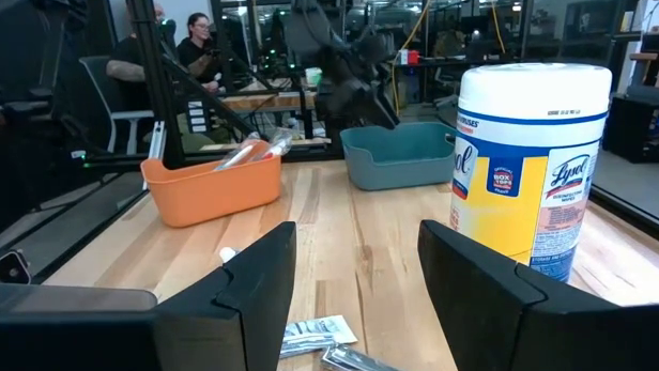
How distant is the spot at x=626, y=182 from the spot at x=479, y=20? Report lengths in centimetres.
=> Approximately 208.7 centimetres.
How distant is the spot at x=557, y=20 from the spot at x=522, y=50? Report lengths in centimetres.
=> Approximately 36.9 centimetres.
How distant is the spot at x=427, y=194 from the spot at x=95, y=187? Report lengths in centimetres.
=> Approximately 338.2 centimetres.
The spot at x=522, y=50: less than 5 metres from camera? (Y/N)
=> Y
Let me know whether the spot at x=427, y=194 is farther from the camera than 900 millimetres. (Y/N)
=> N
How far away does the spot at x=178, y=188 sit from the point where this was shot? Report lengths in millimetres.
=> Close to 489 millimetres.
